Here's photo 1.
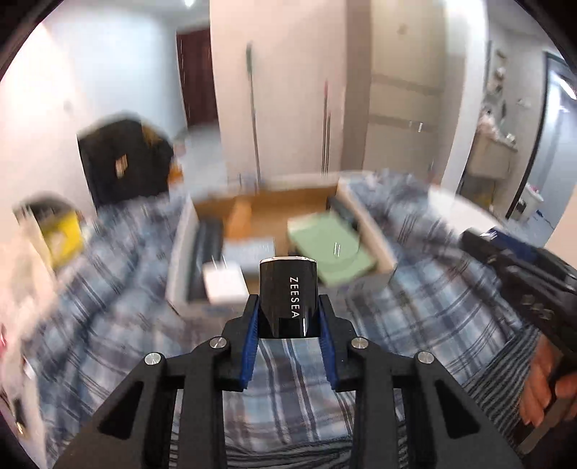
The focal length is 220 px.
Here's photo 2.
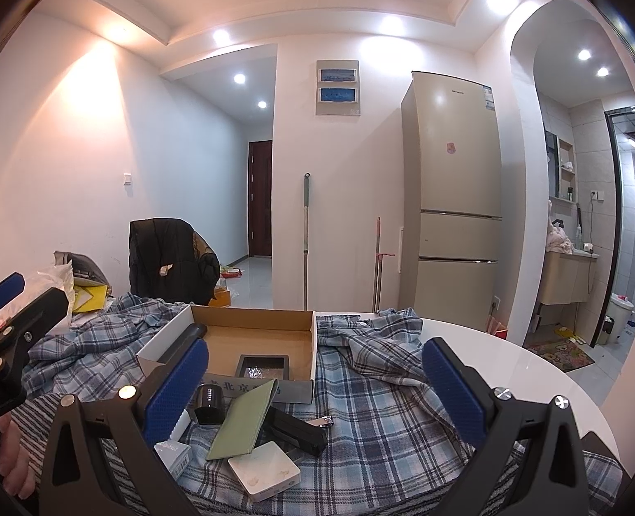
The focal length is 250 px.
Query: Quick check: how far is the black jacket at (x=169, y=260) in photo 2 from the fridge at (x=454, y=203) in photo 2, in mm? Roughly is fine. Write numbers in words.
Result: One thousand seven hundred nineteen millimetres
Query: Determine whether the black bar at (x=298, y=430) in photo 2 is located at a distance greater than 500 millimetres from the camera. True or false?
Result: False
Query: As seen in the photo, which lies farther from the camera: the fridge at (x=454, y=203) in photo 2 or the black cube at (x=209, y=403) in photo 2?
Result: The fridge
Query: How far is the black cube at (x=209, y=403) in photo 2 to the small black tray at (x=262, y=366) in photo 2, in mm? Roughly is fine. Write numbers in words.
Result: One hundred nine millimetres
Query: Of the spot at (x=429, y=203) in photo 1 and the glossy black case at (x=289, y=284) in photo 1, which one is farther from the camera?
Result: The spot at (x=429, y=203) in photo 1
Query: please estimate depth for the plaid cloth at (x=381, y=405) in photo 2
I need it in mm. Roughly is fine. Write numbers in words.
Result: Two hundred sixty millimetres
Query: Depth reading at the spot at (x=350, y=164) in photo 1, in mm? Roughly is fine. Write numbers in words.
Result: One thousand five hundred eleven millimetres
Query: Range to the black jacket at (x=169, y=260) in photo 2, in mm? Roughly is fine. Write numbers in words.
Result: One thousand four hundred thirteen millimetres
